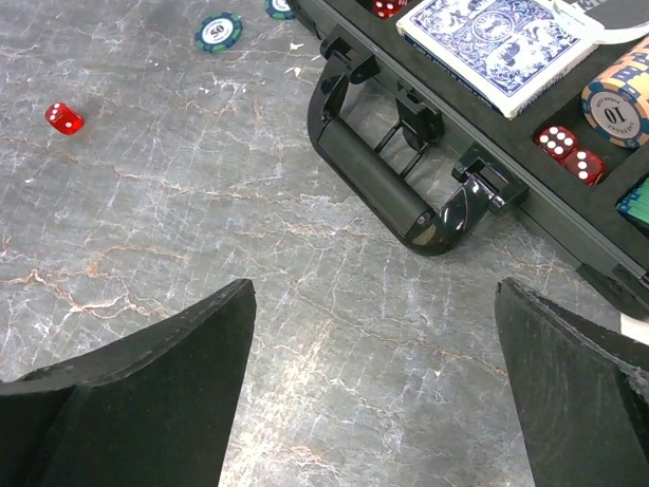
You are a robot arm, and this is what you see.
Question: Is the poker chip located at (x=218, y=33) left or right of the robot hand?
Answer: left

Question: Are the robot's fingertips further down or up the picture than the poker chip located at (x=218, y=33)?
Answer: down

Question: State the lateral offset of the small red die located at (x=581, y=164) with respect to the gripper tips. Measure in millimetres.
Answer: right: 99

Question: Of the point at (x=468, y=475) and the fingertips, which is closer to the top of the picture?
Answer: the fingertips

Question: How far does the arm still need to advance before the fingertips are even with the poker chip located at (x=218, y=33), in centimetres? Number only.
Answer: 27.4

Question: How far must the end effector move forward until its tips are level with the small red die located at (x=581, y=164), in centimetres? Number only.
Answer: 8.4

